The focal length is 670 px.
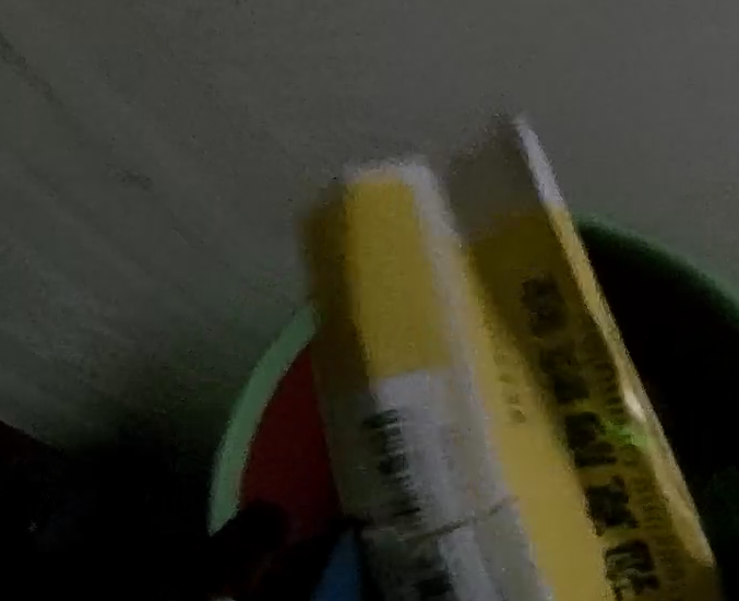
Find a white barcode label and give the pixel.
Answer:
[461, 599]

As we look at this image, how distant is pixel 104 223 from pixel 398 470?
0.343 m

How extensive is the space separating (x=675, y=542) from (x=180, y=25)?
0.306 metres

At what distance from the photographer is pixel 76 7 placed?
0.931 ft

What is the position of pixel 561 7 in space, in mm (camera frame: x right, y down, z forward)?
(91, -151, 311)

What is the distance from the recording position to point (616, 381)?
97mm

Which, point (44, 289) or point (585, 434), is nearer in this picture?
point (585, 434)

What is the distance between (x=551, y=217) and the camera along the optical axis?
10.4 centimetres

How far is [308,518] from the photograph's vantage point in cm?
31.2

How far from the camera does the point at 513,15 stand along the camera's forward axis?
314 mm

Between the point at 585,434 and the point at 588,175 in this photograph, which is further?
the point at 588,175

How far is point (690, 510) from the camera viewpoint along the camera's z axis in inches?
3.50

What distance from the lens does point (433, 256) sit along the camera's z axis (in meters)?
0.106

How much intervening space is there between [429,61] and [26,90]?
21.7 centimetres

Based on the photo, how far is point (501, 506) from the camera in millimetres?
93

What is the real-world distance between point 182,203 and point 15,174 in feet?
0.351

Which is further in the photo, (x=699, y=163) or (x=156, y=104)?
(x=699, y=163)

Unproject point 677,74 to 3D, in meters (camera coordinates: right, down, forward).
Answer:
(0.173, -0.134, 0.346)
